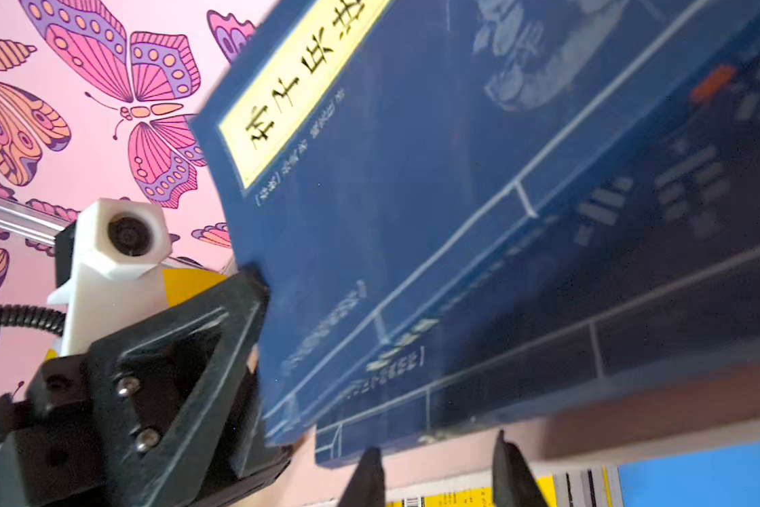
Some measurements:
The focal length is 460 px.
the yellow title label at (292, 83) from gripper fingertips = 5.0 inches
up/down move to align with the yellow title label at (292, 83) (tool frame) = up by 2.1 inches
